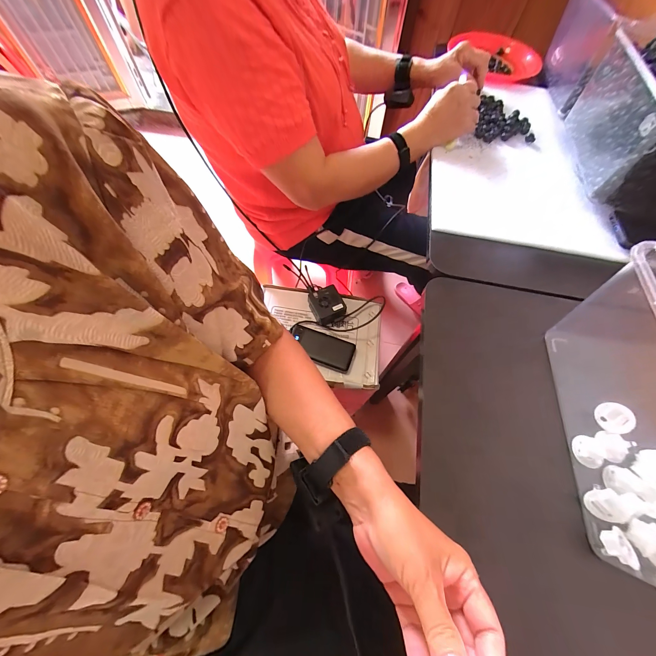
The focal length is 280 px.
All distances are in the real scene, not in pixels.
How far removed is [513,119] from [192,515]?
0.86m

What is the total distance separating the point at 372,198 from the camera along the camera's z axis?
2.431ft

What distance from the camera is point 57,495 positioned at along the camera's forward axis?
157mm

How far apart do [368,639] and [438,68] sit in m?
1.02

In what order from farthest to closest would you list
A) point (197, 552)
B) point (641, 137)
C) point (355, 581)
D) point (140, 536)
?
1. point (641, 137)
2. point (355, 581)
3. point (197, 552)
4. point (140, 536)

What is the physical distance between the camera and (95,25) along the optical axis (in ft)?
4.14

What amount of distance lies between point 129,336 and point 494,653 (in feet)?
1.01

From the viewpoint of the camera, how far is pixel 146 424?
0.19 meters

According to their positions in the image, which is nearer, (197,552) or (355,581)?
(197,552)

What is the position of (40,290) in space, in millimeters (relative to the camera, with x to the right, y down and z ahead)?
(-145, -19, 140)

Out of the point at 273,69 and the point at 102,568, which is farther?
the point at 273,69

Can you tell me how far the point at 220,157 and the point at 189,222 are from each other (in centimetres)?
40.0

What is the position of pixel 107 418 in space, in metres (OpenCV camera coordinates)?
(-0.131, 0.054, 0.165)

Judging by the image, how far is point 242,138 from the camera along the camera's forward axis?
42.4cm

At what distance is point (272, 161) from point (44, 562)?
1.676ft

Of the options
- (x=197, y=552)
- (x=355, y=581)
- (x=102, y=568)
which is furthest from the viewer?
(x=355, y=581)

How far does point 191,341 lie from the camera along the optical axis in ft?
0.64

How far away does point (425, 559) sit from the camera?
201 millimetres

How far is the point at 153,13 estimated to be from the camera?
1.154ft

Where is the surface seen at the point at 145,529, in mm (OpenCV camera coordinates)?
(-139, 154, 212)

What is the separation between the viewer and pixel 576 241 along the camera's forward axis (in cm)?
56.2

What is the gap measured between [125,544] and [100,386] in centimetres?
12.5

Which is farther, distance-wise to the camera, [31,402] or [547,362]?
[547,362]
